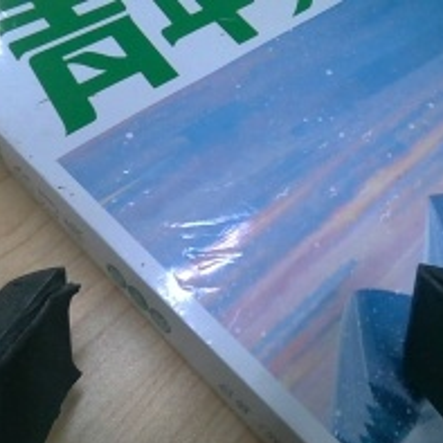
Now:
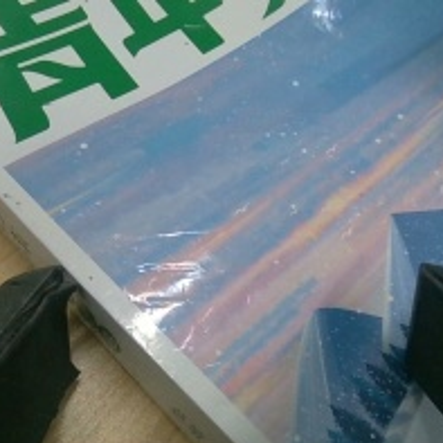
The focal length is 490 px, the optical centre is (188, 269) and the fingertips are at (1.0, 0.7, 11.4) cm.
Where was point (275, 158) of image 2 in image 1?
[313, 142]
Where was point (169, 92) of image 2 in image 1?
[207, 80]
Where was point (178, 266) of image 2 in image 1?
[224, 251]
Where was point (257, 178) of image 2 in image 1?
[296, 162]
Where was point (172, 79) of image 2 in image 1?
[210, 68]
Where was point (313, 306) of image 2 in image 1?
[353, 288]
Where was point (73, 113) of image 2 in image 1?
[117, 103]
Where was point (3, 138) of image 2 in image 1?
[54, 131]
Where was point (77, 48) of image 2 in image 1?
[118, 38]
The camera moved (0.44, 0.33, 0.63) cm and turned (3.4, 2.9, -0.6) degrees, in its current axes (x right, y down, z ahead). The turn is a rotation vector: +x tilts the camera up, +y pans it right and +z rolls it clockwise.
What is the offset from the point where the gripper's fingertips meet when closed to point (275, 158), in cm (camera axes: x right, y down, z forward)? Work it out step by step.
Same point in image 1: (313, 142)
Lens distortion: small
Corrected for the turn = (313, 142) rotated by (-3.4, -2.9, 0.6) degrees = (287, 175)
Parallax in y = 175 - 158 = 17 px
Pixels from centre = 175 - 269 = -94 px
Depth = (focal length × move down - pixels from centre × move ahead) / parallax = (490 × 0.33 - (-94) × 0.63) / 17 = (161.7 - (-59.22)) / 17 = 220.92 / 17 = 13.0 cm
Right of the camera = (x - centre x) × depth / focal length = (275 - 188) × 13.0 / 490 = 2.3 cm
Down from the camera = (y - centre y) × depth / focal length = (158 - 269) × 13.0 / 490 = -2.9 cm
From the fingertips = (right, down, depth) - fingertips = (2.3, -2.9, 13.0) - (1.0, 0.7, 11.4) = (1.3, -3.6, 1.6) cm
Would the fingertips close on that exact spot? no
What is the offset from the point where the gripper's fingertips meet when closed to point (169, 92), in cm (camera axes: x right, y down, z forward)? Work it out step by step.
Same point in image 1: (207, 80)
Lens distortion: small
Corrected for the turn = (207, 80) rotated by (-3.4, -2.9, 0.6) degrees = (184, 113)
Parallax in y = 113 - 92 = 21 px
Pixels from centre = 113 - 269 = -156 px
Depth = (focal length × move down - pixels from centre × move ahead) / parallax = (490 × 0.33 - (-156) × 0.63) / 21 = (161.7 - (-98.28)) / 21 = 259.98 / 21 = 12.4 cm
Right of the camera = (x - centre x) × depth / focal length = (169 - 188) × 12.4 / 490 = -0.5 cm
Down from the camera = (y - centre y) × depth / focal length = (92 - 269) × 12.4 / 490 = -4.5 cm
From the fingertips = (right, down, depth) - fingertips = (-0.5, -4.5, 12.4) - (1.0, 0.7, 11.4) = (-1.5, -5.2, 1.0) cm
Would the fingertips close on that exact spot? no
